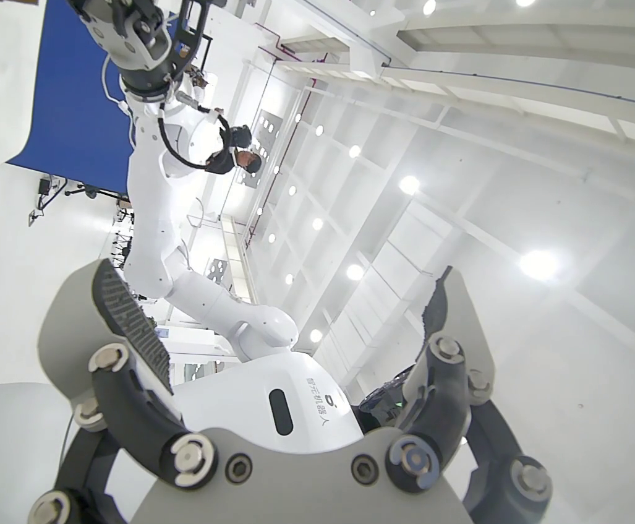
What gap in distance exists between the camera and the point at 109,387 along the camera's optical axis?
0.065 m

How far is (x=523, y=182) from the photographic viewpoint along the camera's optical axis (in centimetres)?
349.1

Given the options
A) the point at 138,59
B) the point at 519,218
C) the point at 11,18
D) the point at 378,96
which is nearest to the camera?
the point at 138,59

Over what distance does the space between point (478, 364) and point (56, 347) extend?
0.115 meters

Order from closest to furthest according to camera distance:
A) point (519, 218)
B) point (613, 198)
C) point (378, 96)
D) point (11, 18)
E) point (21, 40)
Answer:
point (11, 18), point (21, 40), point (613, 198), point (519, 218), point (378, 96)

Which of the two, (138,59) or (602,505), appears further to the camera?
(602,505)

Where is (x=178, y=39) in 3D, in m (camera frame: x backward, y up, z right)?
(-0.327, 0.261, -0.162)

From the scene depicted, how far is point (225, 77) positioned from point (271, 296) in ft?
16.900

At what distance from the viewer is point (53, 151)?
0.937 m

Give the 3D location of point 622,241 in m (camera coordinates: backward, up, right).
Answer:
(-2.682, 0.191, 2.821)

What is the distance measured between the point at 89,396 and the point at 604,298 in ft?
12.519

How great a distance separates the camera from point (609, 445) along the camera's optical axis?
7.803 ft

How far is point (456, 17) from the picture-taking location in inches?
153.66

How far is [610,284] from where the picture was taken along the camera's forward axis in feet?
8.857

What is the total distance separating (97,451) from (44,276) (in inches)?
153.87

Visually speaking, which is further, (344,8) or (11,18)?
(344,8)

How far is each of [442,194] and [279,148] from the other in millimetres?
4726

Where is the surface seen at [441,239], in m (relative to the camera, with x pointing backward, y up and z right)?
(-4.107, 0.312, 1.685)

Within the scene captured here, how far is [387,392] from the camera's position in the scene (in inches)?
23.46

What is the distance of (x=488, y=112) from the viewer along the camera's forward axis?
3876 millimetres

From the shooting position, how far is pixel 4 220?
1875mm

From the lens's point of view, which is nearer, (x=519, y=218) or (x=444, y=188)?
(x=519, y=218)

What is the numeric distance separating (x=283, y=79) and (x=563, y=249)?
22.219ft
